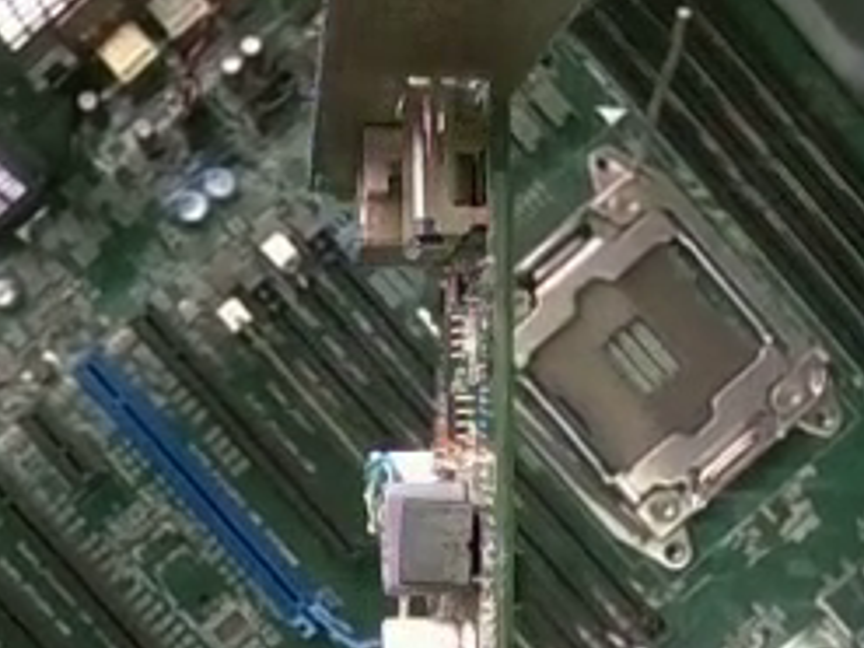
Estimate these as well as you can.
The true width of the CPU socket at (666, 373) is 0.083 metres.
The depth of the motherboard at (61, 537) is 0.378 metres.
